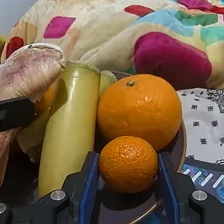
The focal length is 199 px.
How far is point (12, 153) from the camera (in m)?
0.161
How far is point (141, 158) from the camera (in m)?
0.108
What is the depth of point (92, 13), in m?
0.502
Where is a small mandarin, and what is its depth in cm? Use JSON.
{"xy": [128, 164], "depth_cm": 10.6}
